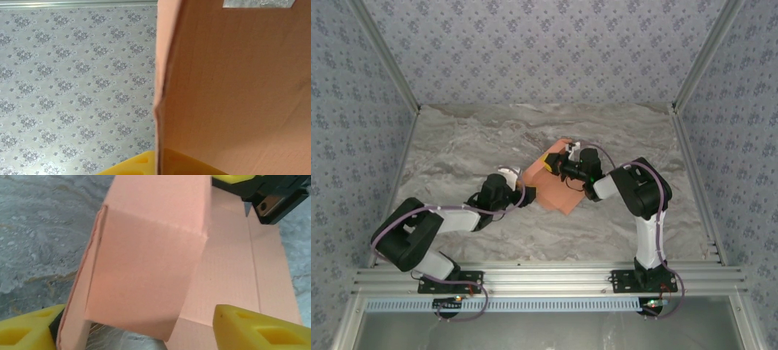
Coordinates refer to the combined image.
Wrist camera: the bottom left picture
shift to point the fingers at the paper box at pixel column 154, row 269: right by 0.1 in / up by 1.1 in
